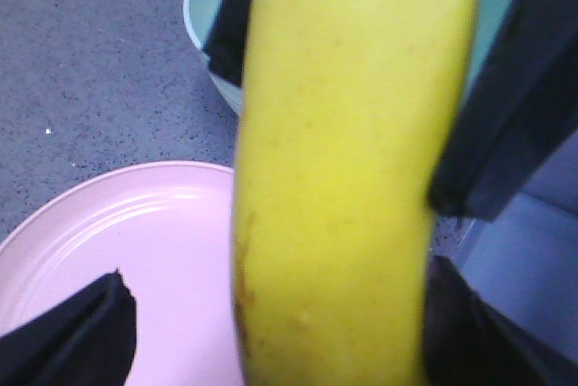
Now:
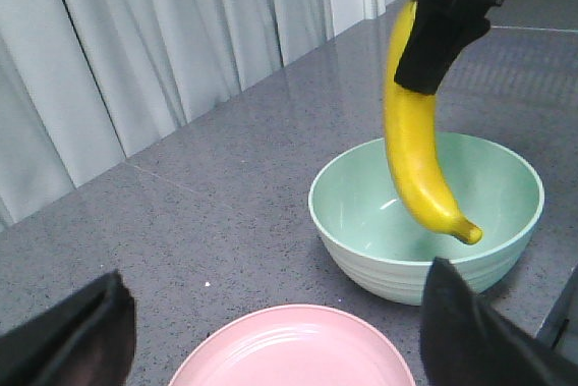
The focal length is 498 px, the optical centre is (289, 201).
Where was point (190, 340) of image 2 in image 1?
[21, 210]
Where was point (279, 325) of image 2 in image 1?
[146, 189]
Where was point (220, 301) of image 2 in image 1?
[66, 156]
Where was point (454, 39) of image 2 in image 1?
out of view
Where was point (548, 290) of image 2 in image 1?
hidden
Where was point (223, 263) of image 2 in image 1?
[72, 101]
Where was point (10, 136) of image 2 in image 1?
out of view
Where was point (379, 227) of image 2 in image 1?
hidden
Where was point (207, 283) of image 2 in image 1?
[47, 130]
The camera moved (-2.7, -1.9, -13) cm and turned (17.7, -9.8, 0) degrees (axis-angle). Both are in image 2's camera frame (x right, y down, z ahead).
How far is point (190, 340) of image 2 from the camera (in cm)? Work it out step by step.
In image 1: (21, 210)
Lens distortion: small
With the camera's turn undone = (21, 210) rotated by (-17.7, 9.8, 0) degrees = (112, 364)
Parallax in x = 112 - 190 = -78 px
Pixels from centre = 112 - 289 = -177 px
Depth = (focal length * move right - pixels from centre * move ahead) / parallax = (498 * (-2.7) - (-177) * (-13)) / (-78) = (-1344.6 - 2301) / (-78) = -3645.6 / (-78) = 46.7 cm
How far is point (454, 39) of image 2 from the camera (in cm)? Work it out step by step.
In image 1: out of view, so can't triangulate
Depth by eye: about 34.7 cm
